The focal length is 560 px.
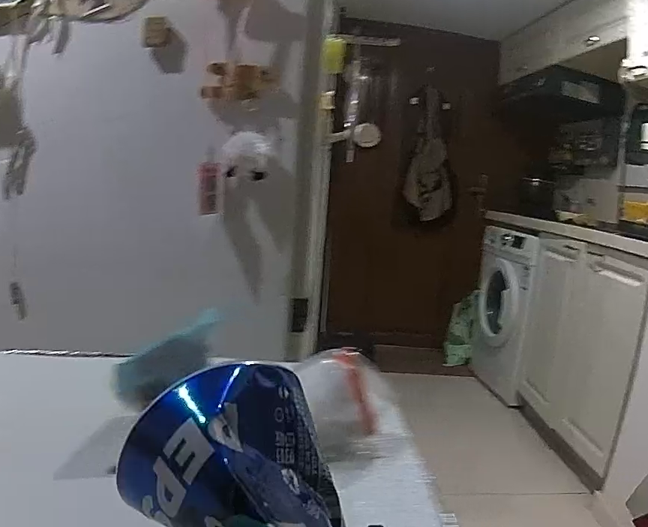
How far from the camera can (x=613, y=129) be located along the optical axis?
2.573m

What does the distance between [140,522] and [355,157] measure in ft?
9.908

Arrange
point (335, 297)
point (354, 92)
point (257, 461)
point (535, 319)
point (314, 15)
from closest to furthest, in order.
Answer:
point (257, 461), point (314, 15), point (535, 319), point (354, 92), point (335, 297)

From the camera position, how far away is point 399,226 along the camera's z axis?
3.266 meters

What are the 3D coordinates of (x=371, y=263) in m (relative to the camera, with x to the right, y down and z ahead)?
(0.276, -0.001, 3.278)

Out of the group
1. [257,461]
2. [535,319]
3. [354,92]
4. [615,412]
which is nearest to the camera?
[257,461]

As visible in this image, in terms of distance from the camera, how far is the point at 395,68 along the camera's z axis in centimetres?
317.5

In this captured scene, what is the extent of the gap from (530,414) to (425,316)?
106.2 cm

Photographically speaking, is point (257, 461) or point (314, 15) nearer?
point (257, 461)

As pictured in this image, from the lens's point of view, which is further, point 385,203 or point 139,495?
point 385,203

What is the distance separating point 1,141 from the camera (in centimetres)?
105.3

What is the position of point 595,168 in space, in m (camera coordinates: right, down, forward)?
(1.444, -0.587, 2.774)

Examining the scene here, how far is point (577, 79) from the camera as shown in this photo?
247.7 centimetres

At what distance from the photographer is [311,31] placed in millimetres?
1074

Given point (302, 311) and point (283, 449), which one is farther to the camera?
point (302, 311)

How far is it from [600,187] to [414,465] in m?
2.774

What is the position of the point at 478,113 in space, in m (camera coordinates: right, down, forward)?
(0.911, -0.941, 3.236)

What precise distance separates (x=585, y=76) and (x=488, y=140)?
0.863 metres

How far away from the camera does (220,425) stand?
0.350 feet

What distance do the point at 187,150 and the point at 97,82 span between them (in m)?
0.247

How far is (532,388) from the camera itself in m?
2.369

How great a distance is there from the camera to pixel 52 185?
107.3cm

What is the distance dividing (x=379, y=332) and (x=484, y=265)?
76.9 centimetres
